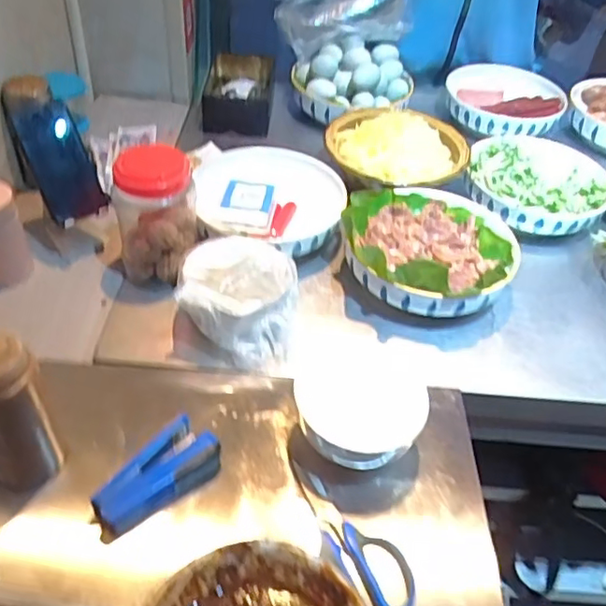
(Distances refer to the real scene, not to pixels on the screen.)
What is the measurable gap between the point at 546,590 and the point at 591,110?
3.079 ft

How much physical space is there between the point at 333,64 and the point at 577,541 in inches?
39.11

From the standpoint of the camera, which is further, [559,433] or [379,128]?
[379,128]

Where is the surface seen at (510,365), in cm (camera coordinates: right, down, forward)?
(25.6, 7.7, 73.9)

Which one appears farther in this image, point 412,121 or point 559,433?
point 412,121

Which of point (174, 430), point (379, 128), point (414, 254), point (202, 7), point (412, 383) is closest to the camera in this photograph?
point (174, 430)

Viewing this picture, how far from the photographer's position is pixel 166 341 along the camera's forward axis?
2.329ft

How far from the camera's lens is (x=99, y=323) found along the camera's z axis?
0.745 metres

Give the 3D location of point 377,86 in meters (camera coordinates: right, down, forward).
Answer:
(0.137, -0.398, 1.100)

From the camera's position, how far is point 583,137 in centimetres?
113.0

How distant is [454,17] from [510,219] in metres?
0.621

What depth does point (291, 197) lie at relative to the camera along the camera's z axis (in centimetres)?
93.5

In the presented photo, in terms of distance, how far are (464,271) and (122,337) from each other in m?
0.445

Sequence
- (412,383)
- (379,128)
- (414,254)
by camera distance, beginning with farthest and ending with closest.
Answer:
(379,128) → (414,254) → (412,383)

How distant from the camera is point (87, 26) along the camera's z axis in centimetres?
107.4

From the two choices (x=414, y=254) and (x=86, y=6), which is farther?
(x=86, y=6)

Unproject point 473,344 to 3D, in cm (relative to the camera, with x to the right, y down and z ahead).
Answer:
(21.7, 5.3, 76.0)

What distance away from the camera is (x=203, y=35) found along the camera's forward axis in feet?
3.666

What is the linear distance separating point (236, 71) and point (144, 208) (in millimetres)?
602

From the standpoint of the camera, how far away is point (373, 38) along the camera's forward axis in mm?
1166

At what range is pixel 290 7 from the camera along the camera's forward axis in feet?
3.783

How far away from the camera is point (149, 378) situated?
0.685 m

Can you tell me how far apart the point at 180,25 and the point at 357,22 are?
13.41 inches
